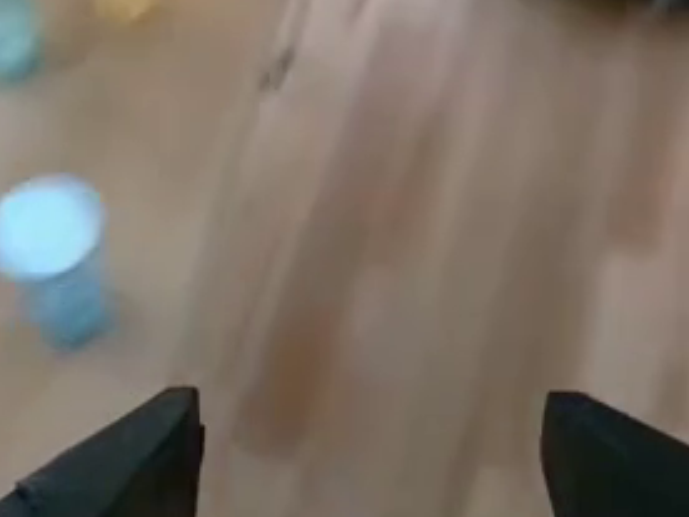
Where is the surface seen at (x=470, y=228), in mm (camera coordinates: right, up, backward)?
(70, 16, -457)

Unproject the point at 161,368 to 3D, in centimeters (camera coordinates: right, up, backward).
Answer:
(-5.7, -3.4, -24.7)

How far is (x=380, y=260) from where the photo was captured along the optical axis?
439 mm

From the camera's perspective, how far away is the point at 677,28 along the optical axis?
546 mm

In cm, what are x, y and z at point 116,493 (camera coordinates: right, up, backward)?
(-2.1, -2.1, -7.2)

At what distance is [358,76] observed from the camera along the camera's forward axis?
0.485 m

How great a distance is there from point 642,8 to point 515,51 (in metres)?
0.103

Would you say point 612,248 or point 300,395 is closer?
point 300,395

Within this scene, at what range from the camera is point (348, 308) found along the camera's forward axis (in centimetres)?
42.5

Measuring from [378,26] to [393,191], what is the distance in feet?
0.374

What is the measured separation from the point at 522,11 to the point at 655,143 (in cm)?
11.9

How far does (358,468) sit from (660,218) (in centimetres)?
23.7

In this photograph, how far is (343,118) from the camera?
47.1 cm

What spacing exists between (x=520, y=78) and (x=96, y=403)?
0.358 meters

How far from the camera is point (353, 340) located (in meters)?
0.419

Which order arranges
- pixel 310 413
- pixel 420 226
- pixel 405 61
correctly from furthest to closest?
pixel 405 61 → pixel 420 226 → pixel 310 413

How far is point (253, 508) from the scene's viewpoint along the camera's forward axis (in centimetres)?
37.7

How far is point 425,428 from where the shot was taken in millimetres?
408

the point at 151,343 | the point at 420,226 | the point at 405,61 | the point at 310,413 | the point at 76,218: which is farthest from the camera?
the point at 405,61

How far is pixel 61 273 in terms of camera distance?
194 millimetres

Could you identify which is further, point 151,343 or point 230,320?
point 230,320

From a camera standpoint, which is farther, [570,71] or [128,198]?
[570,71]

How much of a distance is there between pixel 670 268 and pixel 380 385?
7.42 inches
